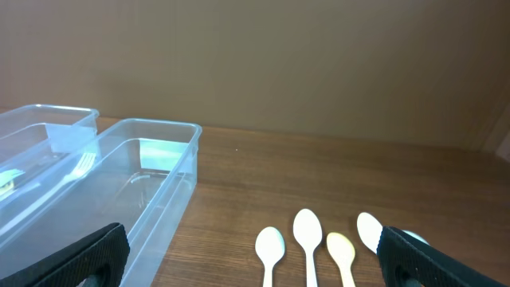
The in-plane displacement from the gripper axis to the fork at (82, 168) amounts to 22.5 centimeters left and 10.0 centimeters down.
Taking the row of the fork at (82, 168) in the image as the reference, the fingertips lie below it.
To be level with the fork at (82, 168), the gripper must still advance 21.9 centimeters.
